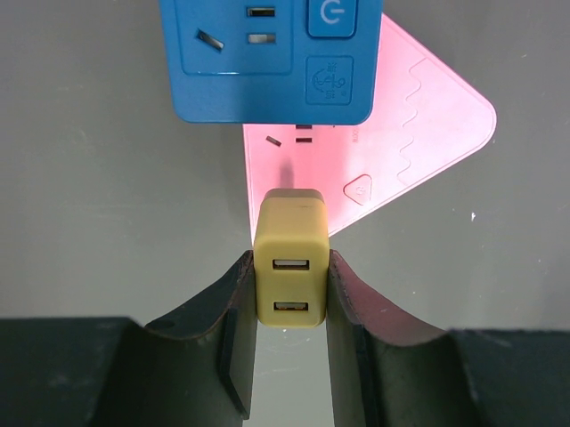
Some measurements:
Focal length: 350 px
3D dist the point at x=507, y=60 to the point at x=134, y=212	22.9 cm
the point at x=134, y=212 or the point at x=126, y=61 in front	the point at x=126, y=61
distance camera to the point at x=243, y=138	18.8 cm
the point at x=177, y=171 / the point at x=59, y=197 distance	6.8 cm
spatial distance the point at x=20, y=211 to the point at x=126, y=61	10.5 cm
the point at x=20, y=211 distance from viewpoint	19.4 cm
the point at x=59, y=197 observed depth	19.3 cm
